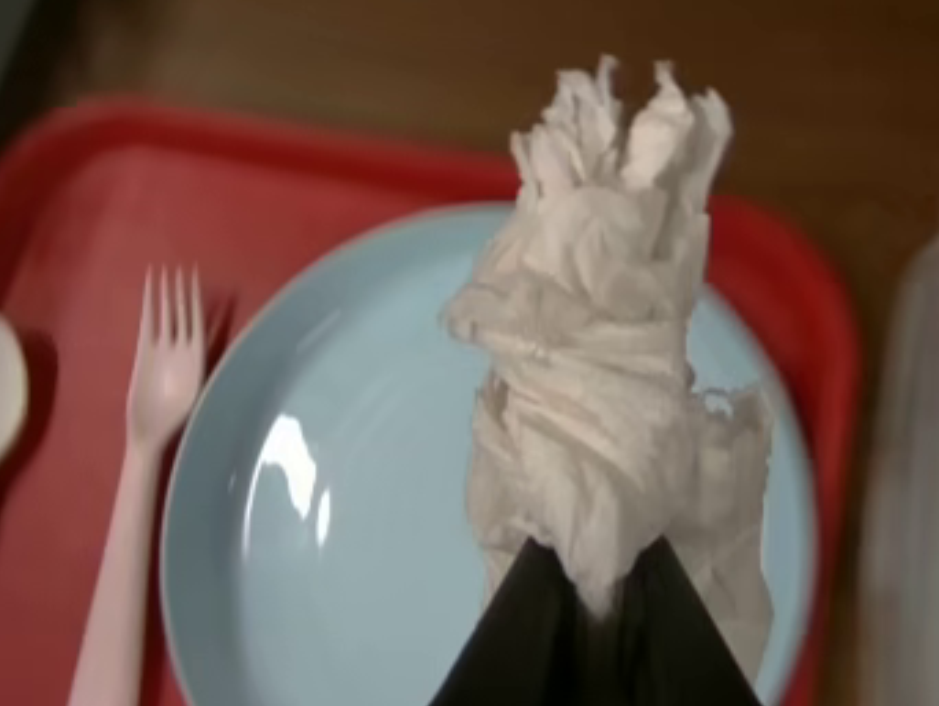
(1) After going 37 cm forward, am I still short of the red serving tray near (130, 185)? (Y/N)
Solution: N.
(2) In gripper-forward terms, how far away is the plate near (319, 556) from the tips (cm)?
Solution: Approx. 13.2 cm.
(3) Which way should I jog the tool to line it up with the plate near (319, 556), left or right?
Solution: Left.
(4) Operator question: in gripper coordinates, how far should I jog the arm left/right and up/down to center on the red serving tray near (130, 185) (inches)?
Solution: Left 6.5 in and down 1.6 in.
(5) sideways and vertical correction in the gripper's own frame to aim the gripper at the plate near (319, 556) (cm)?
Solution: Left 8.4 cm and down 12.4 cm.
